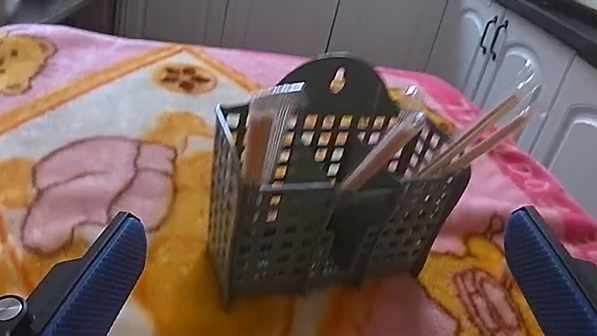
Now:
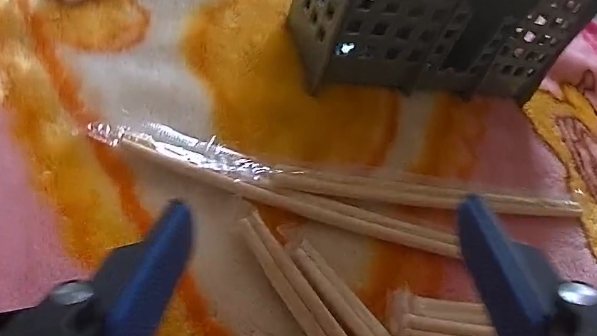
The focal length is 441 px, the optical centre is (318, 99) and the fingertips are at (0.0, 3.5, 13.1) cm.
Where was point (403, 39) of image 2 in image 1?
[285, 262]
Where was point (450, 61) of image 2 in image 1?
[334, 262]
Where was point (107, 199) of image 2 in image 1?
out of view
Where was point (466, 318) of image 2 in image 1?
out of view
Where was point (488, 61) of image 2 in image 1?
[365, 258]
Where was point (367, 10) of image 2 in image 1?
[247, 253]
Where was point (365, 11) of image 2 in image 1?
[246, 254]
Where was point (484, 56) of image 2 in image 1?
[361, 255]
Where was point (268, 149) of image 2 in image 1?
out of view
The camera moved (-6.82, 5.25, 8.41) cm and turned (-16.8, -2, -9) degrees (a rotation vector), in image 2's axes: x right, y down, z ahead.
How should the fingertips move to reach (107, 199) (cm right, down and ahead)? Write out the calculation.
In image 1: out of view, so can't triangulate
Depth by eye ≈ 14.8 cm
Right of the camera ≈ -7.9 cm
Down from the camera ≈ 3.7 cm
From the fingertips = (right, down, depth) - fingertips = (-7.9, 3.7, 14.8) - (0.0, 3.5, 13.1) = (-7.9, 0.2, 1.7) cm
Between the fingers? no
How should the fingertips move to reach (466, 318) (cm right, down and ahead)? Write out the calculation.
In image 1: out of view, so can't triangulate
Depth by eye ≈ 15.5 cm
Right of the camera ≈ 6.0 cm
Down from the camera ≈ 8.9 cm
From the fingertips = (right, down, depth) - fingertips = (6.0, 8.9, 15.5) - (0.0, 3.5, 13.1) = (6.0, 5.4, 2.4) cm
Between the fingers? no
